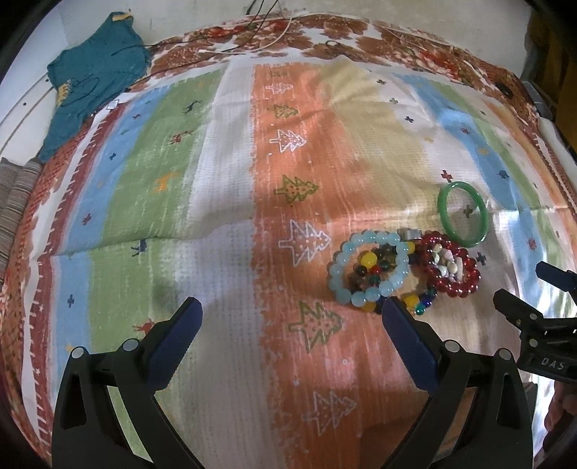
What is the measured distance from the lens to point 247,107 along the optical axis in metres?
0.268

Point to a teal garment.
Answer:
(94, 75)

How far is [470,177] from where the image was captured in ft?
0.716

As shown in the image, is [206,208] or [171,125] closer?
[206,208]

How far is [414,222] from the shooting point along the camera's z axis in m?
0.188

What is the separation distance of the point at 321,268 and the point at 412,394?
0.135 m

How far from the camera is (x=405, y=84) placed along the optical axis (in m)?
0.335

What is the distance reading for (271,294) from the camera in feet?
0.536

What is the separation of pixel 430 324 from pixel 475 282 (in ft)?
0.201

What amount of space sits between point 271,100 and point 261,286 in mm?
261

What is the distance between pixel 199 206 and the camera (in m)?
0.196

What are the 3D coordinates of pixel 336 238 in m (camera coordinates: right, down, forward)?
(0.037, 0.000, 0.182)

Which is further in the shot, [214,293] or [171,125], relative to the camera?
[171,125]

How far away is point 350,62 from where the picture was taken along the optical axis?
34.9cm

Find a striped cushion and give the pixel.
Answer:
(14, 194)

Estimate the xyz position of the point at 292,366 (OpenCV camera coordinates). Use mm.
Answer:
(0, 91, 138)

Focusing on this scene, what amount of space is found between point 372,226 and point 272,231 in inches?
3.43

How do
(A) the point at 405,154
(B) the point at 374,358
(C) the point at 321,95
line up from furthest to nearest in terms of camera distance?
(C) the point at 321,95 > (A) the point at 405,154 > (B) the point at 374,358

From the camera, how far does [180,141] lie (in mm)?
242
